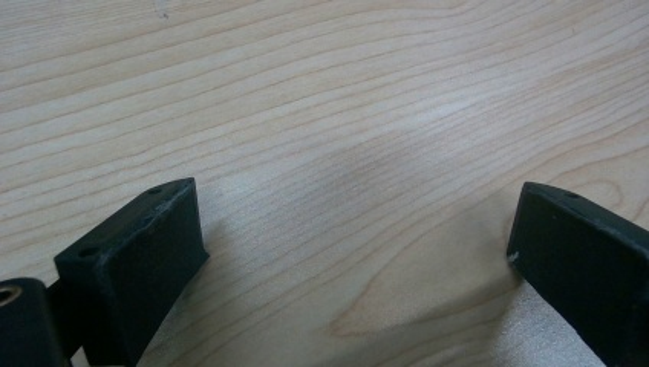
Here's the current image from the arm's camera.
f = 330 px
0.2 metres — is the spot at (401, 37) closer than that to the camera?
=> Yes.
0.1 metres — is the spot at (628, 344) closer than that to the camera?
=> Yes.
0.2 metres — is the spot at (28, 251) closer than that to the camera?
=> Yes.
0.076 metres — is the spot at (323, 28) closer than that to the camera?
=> No.
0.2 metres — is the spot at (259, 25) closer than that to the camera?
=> Yes.
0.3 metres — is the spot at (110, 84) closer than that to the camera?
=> Yes.
